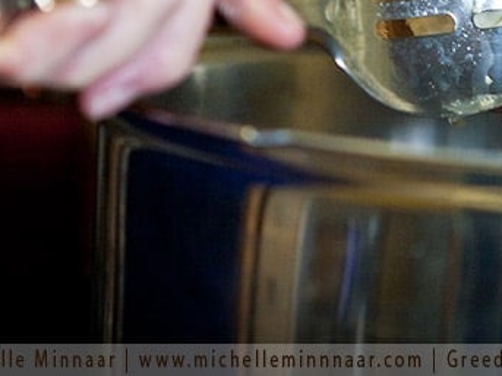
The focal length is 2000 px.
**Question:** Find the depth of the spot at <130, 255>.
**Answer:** The spot at <130, 255> sits about 60.1 centimetres away.

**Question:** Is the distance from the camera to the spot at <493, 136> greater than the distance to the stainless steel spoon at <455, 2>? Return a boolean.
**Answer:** true

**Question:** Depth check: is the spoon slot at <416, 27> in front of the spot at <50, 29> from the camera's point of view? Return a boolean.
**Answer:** false

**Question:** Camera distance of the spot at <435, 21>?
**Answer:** 63.5 centimetres from the camera.

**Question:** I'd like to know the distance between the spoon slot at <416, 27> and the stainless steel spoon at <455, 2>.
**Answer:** Roughly 1.5 centimetres.

